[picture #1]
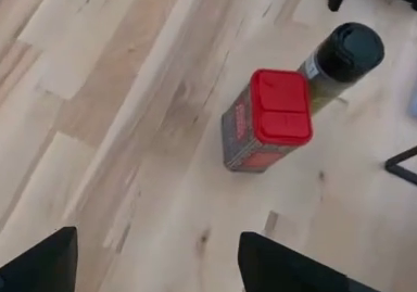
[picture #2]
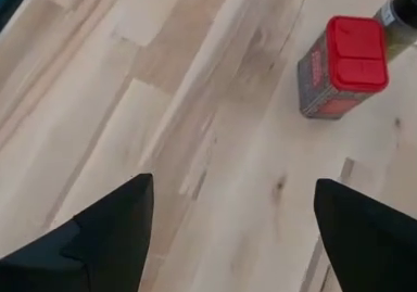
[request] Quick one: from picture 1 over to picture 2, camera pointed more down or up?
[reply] Down.
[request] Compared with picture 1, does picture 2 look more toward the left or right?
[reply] Left.
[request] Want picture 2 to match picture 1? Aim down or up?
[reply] Up.
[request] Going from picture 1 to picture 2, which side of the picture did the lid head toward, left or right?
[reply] Right.
